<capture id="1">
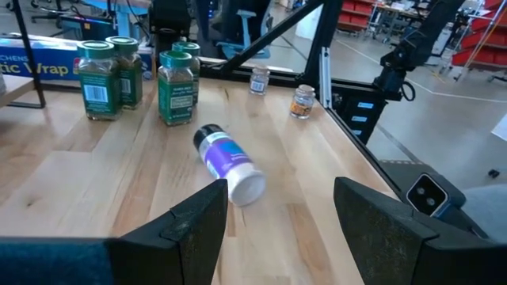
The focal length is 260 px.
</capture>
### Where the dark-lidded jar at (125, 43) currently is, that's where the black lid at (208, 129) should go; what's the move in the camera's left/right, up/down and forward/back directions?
left: 132 mm; up: 130 mm; forward: 47 mm

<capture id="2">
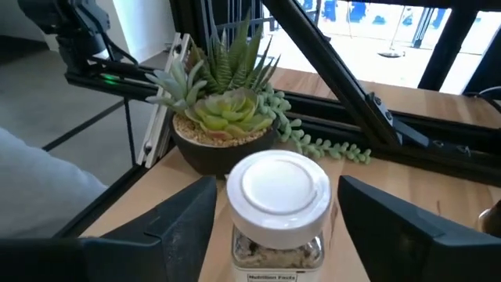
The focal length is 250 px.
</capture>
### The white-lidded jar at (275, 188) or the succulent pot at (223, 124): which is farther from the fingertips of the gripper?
the succulent pot

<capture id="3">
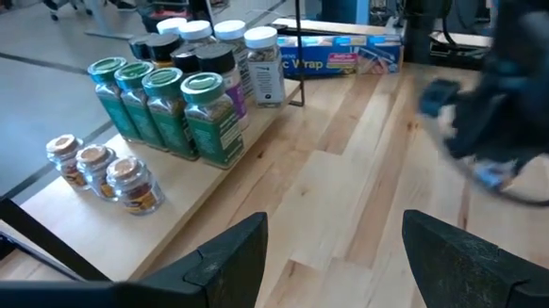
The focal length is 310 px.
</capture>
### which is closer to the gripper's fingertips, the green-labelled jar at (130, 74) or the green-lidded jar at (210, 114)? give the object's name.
the green-lidded jar

